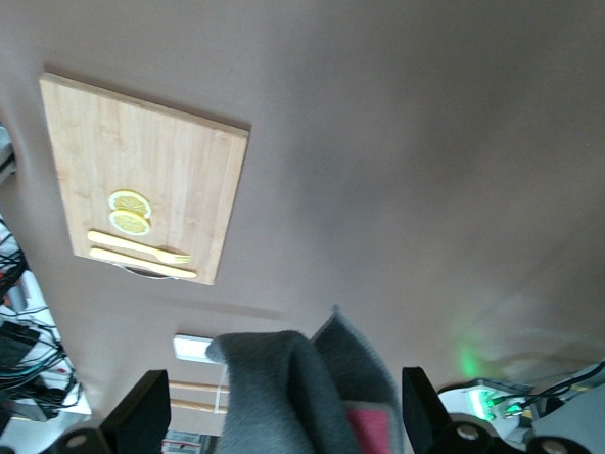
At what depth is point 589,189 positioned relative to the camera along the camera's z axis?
520mm

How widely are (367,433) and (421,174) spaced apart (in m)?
0.397

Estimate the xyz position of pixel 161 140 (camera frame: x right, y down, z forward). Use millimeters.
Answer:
(-176, -108, 500)

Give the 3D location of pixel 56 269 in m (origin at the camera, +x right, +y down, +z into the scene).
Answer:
(-0.459, 0.079, 0.745)

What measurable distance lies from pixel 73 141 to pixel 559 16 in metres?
0.568

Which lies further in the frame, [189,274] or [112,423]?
[189,274]

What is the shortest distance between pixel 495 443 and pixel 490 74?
417 mm

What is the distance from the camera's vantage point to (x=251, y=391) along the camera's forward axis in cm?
18.8

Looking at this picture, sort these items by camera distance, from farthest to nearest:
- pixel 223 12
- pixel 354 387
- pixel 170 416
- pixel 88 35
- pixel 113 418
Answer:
1. pixel 88 35
2. pixel 223 12
3. pixel 354 387
4. pixel 170 416
5. pixel 113 418

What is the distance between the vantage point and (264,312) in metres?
0.804

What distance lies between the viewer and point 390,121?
47.0 cm

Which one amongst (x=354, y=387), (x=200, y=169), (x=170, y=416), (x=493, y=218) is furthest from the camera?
(x=493, y=218)

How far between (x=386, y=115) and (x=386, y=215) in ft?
0.544

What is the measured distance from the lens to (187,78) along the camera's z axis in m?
0.451

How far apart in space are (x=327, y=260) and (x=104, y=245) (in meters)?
0.375

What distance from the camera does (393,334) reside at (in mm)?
836

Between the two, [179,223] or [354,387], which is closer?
[354,387]

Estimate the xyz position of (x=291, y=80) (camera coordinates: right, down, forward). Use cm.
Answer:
(-1.2, -16.4, 44.3)

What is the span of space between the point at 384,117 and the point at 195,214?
0.309 m

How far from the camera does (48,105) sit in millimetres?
475

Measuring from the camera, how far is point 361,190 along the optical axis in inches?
21.76

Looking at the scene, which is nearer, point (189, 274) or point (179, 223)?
point (179, 223)

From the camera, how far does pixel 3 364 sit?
3.661ft
